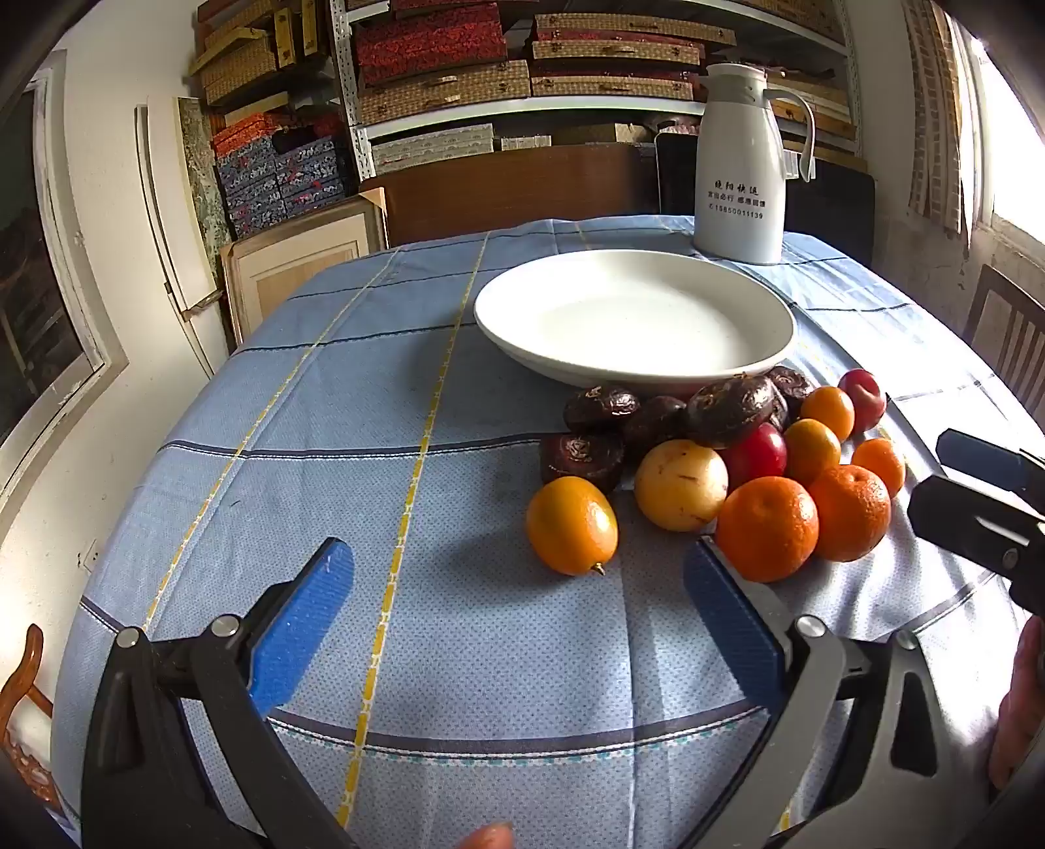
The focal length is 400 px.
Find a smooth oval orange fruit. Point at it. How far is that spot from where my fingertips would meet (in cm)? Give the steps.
Where the fingertips would meet: at (516, 534), depth ~ 13.1 cm
Smooth oval orange fruit: at (571, 523), depth ~ 15.0 cm
Forward = object depth - fingertip depth = 15.0 - 13.1 = 1.9 cm
Right of the fingertips ~ 2.1 cm
Down from the fingertips ~ 0.1 cm
Total distance = sqrt(forward**2 + right**2 + down**2) = sqrt(1.9**2 + 2.1**2 + 0.1**2) = 2.8 cm
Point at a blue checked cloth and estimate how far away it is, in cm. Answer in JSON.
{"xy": [582, 712], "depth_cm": 11.5}
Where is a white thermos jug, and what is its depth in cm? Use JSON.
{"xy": [742, 166], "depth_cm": 37.9}
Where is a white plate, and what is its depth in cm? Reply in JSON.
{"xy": [640, 319], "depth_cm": 32.4}
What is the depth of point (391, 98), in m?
0.868
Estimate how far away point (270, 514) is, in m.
0.206
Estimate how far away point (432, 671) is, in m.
0.133
